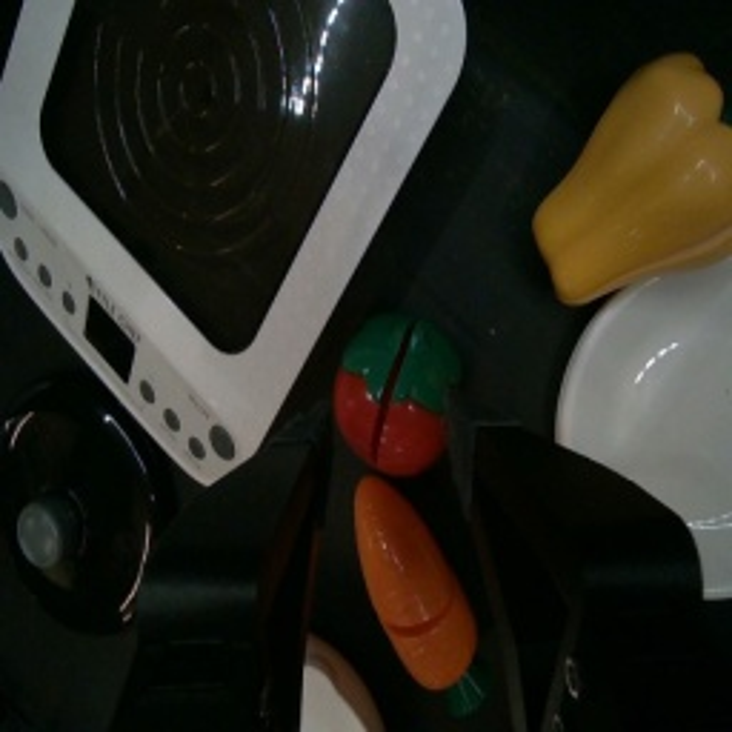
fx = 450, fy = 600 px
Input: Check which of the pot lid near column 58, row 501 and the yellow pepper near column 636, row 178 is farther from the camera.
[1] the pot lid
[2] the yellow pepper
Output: [1] the pot lid
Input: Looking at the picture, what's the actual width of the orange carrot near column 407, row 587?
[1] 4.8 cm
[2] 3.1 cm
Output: [2] 3.1 cm
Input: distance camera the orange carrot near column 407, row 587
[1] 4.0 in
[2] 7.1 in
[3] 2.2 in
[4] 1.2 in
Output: [2] 7.1 in
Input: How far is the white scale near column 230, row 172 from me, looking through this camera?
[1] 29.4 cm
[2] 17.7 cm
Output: [2] 17.7 cm
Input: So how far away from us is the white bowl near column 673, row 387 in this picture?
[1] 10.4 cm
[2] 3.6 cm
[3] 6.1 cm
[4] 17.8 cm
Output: [4] 17.8 cm
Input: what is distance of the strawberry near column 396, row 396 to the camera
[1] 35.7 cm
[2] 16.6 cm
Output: [2] 16.6 cm
